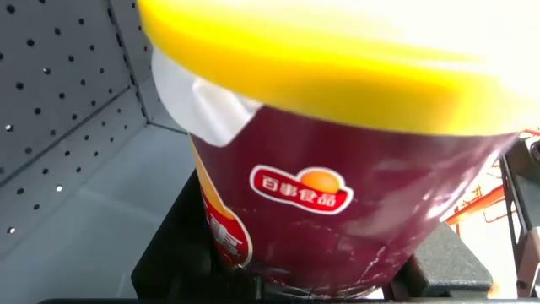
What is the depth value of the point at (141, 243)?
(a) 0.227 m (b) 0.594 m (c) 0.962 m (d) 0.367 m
(a)
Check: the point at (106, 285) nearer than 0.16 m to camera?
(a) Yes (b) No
(b)
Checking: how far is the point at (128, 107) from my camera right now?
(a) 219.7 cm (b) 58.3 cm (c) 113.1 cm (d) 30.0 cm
(d)
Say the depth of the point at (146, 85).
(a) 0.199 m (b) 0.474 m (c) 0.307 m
(c)
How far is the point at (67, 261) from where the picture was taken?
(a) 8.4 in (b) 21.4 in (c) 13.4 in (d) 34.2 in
(a)
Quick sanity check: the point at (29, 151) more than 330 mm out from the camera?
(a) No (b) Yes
(a)
